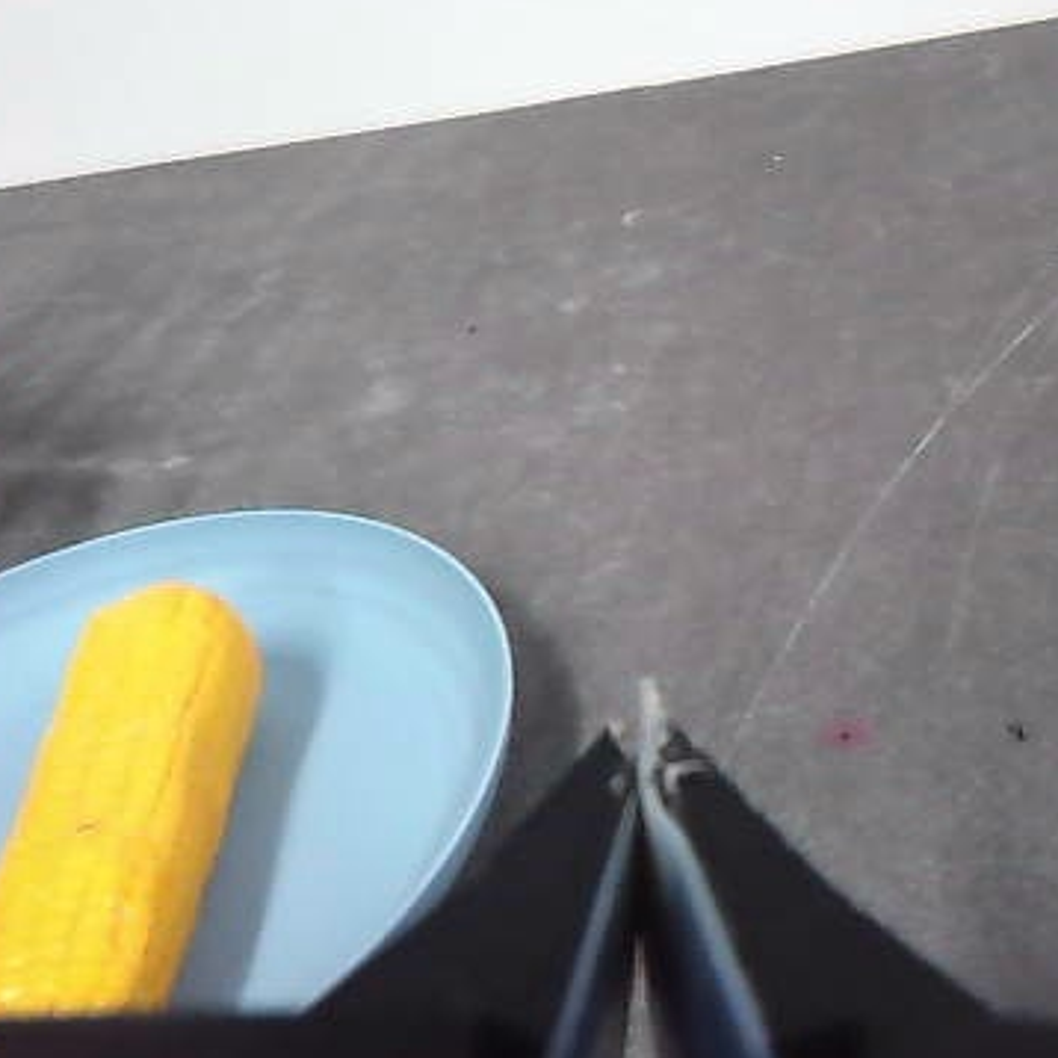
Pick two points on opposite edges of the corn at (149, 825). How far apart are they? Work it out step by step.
True size: about 3.8 cm
Opposite edges: (31, 786), (216, 847)
Apparent size = sqrt((216 - 31)^2 + (847 - 786)^2) = 195 px
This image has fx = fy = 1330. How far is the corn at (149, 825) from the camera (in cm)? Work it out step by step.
Distance = focal length * true size / apparent size = 1330 * 3.8 / 195 = 25.9 cm
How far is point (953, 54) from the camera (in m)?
0.685
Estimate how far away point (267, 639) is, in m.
0.360
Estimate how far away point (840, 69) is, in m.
0.700
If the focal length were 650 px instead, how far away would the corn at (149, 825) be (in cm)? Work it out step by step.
Distance = focal length * true size / apparent size = 650 * 3.8 / 195 = 12.7 cm
